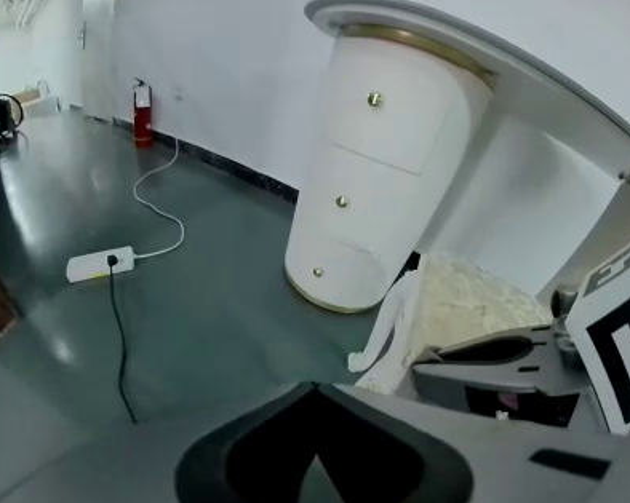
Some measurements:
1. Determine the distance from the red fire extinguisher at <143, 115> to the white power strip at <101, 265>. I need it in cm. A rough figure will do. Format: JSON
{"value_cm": 136}
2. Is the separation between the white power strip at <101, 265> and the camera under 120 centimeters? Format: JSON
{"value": true}
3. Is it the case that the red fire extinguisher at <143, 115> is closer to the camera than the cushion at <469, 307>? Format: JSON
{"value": false}
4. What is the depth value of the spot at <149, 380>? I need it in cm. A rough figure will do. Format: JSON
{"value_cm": 46}
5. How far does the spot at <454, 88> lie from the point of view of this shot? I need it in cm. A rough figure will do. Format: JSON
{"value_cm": 37}
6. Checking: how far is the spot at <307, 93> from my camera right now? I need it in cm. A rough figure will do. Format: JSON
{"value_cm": 97}
